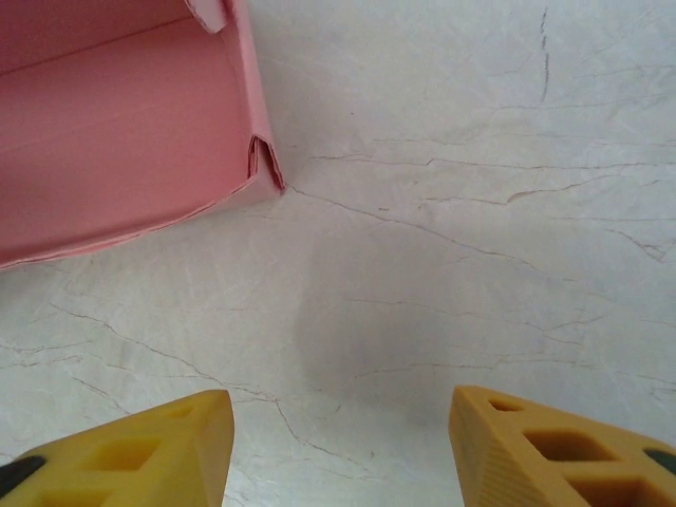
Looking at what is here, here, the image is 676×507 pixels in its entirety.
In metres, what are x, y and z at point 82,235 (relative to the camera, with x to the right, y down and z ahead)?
(-0.108, -0.009, 0.178)

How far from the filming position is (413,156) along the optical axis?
0.172 metres

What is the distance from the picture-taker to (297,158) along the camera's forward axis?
177 mm

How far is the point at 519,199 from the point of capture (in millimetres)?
163

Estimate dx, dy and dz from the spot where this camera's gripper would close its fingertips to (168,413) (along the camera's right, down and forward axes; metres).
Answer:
(-0.033, -0.005, -0.014)

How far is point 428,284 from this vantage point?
159 mm

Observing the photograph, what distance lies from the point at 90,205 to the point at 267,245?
0.083 metres

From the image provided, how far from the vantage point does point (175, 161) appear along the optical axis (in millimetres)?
182

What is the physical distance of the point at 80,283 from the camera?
17.4cm

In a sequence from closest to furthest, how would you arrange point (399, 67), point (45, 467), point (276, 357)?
1. point (45, 467)
2. point (276, 357)
3. point (399, 67)

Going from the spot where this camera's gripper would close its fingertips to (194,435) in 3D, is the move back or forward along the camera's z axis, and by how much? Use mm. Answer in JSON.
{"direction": "back", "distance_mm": 21}

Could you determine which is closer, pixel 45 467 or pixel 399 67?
pixel 45 467

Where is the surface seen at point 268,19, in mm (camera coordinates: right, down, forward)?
(-30, -111, 194)

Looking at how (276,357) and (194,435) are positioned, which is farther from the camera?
(276,357)

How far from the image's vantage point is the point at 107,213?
7.05 inches

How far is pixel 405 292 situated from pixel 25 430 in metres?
0.160

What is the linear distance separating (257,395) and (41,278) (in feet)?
0.353

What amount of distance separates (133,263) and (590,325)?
181mm

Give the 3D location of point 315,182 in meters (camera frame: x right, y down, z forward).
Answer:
(-0.007, -0.030, 0.173)

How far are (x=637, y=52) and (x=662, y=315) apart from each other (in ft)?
0.358

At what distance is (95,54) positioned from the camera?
19.8 cm

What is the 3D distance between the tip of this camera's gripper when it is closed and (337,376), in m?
0.064

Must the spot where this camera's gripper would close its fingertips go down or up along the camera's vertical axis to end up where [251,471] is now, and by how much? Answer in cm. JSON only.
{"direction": "down", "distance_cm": 4.4}

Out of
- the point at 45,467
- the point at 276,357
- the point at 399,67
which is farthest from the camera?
the point at 399,67

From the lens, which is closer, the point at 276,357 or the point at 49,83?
the point at 276,357

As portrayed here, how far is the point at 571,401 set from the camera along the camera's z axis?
145mm

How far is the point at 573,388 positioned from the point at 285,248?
0.118 metres
